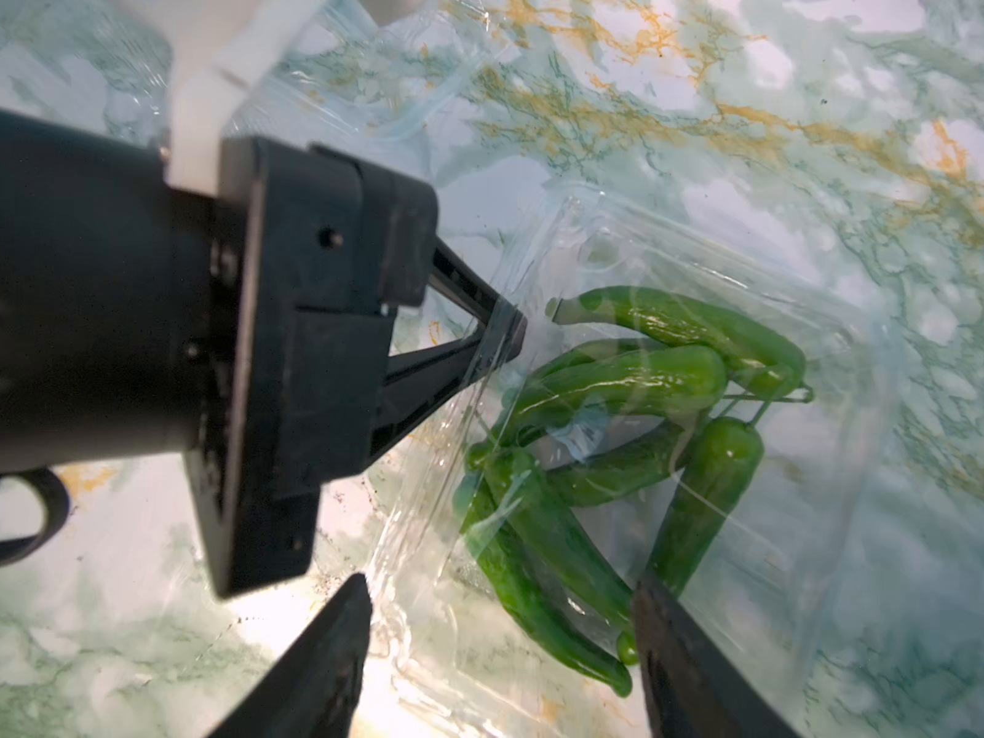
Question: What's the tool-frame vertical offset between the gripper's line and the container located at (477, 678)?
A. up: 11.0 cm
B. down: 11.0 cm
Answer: B. down: 11.0 cm

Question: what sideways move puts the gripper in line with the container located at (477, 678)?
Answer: Left: 0.6 cm

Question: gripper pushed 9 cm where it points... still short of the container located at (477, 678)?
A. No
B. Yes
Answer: A. No

